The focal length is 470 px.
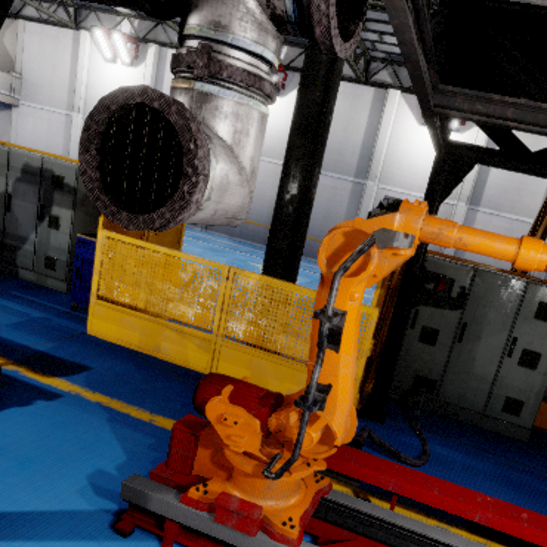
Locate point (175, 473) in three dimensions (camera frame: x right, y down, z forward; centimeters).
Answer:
(-70, 147, 343)

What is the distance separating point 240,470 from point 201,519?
387 millimetres

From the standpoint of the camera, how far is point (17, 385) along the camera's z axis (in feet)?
17.2

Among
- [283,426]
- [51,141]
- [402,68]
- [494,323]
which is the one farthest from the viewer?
[51,141]

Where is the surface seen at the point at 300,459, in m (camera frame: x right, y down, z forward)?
(0.19, 1.27, 3.09)

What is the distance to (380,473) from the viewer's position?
3454 mm

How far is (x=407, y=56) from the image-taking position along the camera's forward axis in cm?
279

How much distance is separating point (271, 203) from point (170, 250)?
17.3 m

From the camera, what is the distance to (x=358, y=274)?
2.63m

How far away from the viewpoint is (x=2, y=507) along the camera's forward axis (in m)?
3.40

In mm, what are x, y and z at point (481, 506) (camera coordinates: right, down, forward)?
(1571, 1763, 3207)

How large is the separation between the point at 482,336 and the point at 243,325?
130 inches

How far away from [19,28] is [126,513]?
31.0m

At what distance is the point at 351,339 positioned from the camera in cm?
266

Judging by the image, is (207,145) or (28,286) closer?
(207,145)

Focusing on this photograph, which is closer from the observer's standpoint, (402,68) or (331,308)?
(331,308)

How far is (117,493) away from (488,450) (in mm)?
4446

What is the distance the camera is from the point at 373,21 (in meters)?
17.6

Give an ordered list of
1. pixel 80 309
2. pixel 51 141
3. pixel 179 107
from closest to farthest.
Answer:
pixel 179 107 < pixel 80 309 < pixel 51 141

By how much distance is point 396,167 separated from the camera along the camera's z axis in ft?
69.3

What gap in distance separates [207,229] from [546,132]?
22160mm

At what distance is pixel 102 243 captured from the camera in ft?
22.9

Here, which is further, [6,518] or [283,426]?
[6,518]
